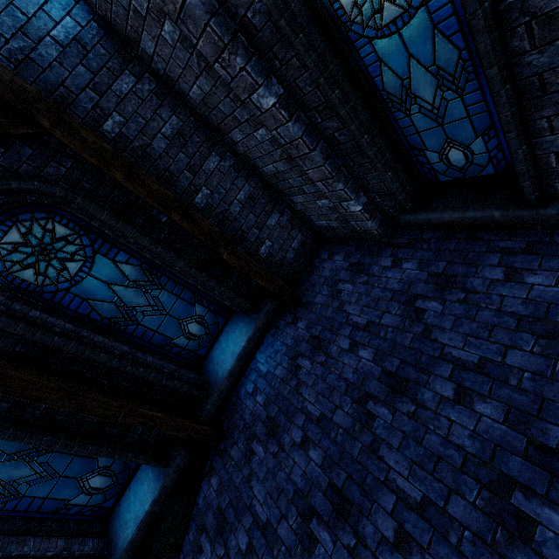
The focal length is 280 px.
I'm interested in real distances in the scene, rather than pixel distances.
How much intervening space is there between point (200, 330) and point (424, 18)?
17.0 feet

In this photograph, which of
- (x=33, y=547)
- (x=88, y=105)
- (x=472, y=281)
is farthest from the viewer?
(x=33, y=547)

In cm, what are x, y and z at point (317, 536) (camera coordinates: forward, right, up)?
(318, 43, -292)

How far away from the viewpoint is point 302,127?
11.6 ft

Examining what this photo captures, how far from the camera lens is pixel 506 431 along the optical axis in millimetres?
2559

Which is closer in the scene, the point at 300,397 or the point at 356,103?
the point at 356,103

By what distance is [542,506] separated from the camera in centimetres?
220

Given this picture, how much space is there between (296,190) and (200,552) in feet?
19.2

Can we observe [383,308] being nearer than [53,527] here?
Yes

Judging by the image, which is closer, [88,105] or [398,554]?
[398,554]

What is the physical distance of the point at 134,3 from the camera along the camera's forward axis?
10.3ft

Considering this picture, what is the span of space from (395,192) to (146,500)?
6.21m

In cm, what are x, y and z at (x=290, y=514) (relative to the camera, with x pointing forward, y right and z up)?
(352, 14, -296)

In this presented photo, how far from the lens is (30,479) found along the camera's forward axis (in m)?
4.27

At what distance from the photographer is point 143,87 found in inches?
158

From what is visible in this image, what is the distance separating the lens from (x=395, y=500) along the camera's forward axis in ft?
9.37

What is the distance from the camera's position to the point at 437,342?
3.38m

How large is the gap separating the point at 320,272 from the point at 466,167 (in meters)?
2.98

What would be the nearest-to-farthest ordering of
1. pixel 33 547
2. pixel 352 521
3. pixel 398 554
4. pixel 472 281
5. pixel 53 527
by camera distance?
pixel 398 554, pixel 352 521, pixel 472 281, pixel 33 547, pixel 53 527

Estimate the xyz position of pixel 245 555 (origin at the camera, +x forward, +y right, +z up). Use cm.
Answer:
(364, -44, -359)

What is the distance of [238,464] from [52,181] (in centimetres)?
491

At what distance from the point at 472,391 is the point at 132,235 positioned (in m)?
4.57

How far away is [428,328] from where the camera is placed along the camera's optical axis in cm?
354
